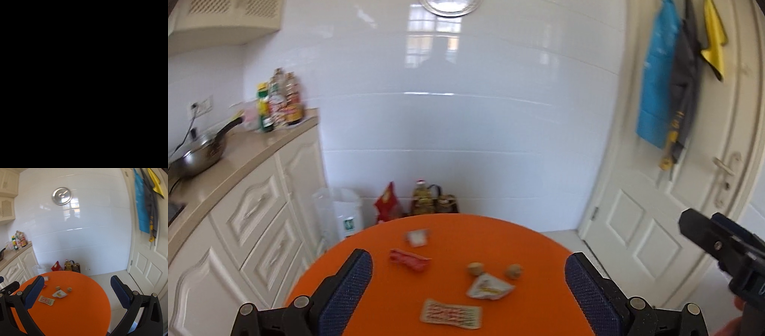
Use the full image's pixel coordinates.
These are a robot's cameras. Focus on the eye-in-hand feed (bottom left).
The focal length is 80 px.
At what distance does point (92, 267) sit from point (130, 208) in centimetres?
129.5

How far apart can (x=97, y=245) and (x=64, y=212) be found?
29.03 inches

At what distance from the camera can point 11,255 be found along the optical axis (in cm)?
74.7

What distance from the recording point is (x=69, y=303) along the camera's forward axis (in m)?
0.308

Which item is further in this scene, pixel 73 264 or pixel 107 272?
pixel 107 272

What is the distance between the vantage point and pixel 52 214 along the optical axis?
103.7 centimetres

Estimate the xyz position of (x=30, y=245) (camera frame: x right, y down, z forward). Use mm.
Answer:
(-910, -116, 1142)

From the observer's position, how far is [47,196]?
2.967 feet

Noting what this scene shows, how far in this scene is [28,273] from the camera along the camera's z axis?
96.7cm

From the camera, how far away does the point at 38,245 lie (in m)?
1.203

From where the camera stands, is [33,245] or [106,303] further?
[33,245]

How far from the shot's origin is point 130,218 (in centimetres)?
112.1

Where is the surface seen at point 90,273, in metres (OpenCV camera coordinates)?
(0.123, 0.425, 1.507)

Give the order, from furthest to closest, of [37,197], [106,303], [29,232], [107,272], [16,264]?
[107,272], [29,232], [37,197], [16,264], [106,303]

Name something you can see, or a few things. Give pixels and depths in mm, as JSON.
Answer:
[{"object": "flat wrapper", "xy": [46, 300], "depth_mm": 317}, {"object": "crumpled wrapper", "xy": [59, 294], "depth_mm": 360}]

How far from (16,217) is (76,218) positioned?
1.110 metres

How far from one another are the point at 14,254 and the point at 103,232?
1381 millimetres

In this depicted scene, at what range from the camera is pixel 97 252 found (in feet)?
4.375
